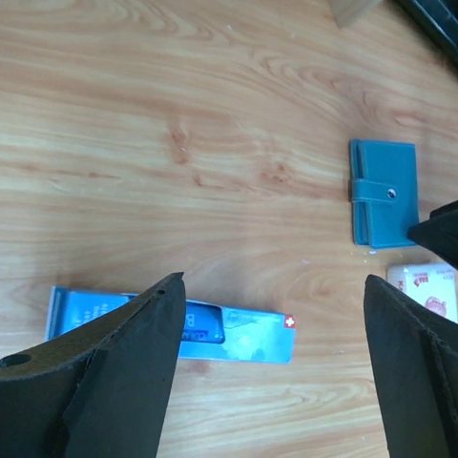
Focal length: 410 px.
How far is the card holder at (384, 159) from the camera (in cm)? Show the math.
True span ≈ 10.4 cm
Opposite edges: (381, 141), (386, 248)
Span in the image = √((386 - 381)² + (248 - 141)²) = 107 px
Distance = focal length × true span / span in the image = 410 × 10.4 / 107 = 39.9 cm
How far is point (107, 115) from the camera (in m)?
0.295
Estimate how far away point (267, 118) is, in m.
0.361
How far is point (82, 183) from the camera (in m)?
0.282
